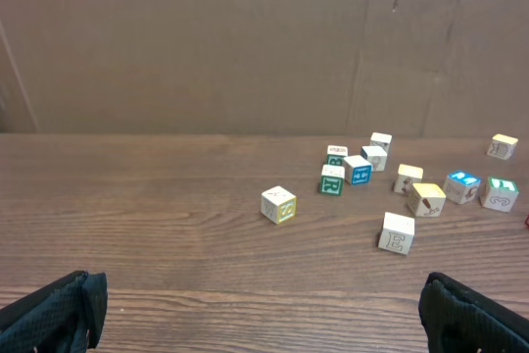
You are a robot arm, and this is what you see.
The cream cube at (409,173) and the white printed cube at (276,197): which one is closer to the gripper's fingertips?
white printed cube
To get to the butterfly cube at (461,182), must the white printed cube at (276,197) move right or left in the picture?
right
